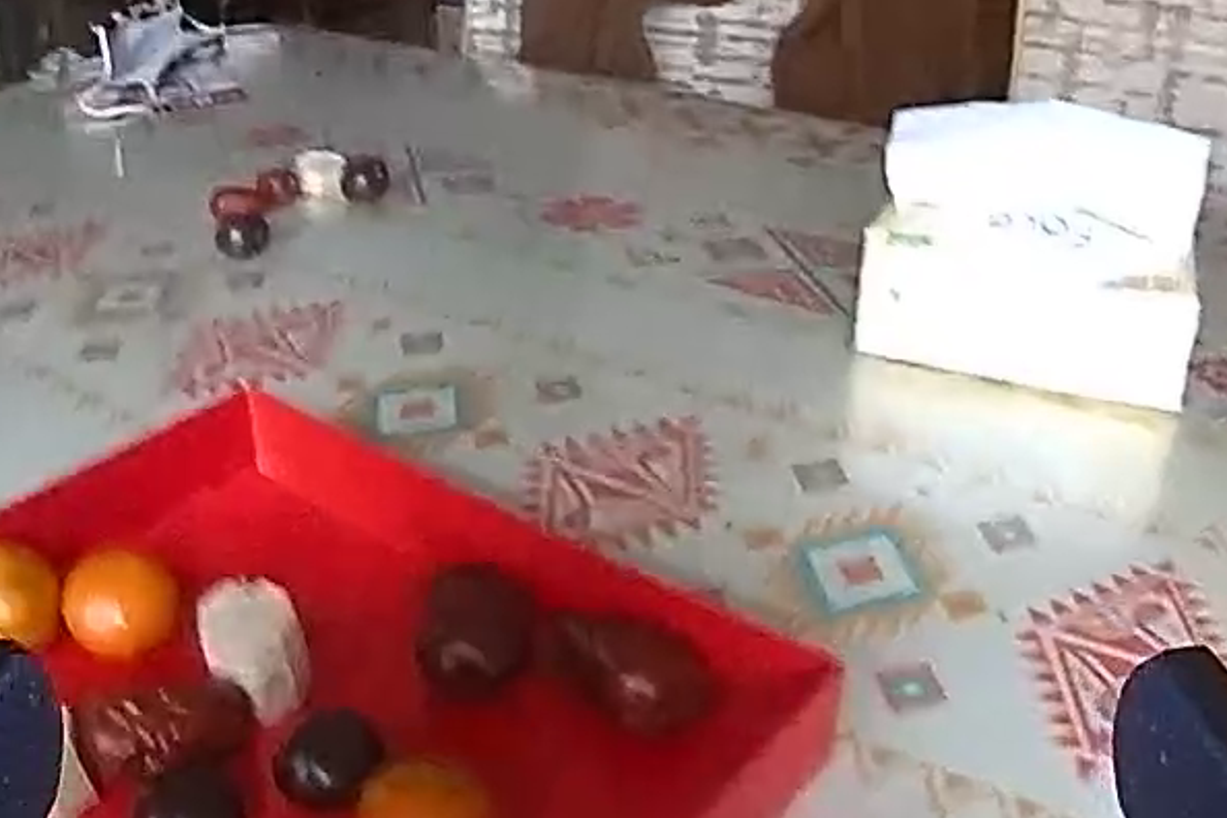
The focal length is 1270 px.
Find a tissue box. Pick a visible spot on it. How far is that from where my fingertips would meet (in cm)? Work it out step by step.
Where the fingertips would meet: pixel (594, 631), depth: about 12.9 cm
Tissue box: pixel (1058, 304), depth: about 47.3 cm
Forward = object depth - fingertip depth = 47.3 - 12.9 = 34.4 cm
Right of the fingertips: about 18.5 cm
Down from the fingertips: about -2.8 cm
Distance = sqrt(forward^2 + right^2 + down^2) = sqrt(34.4^2 + 18.5^2 + (-2.8)^2) = 39.2 cm
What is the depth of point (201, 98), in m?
0.885
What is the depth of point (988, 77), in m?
1.008
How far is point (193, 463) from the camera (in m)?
0.416
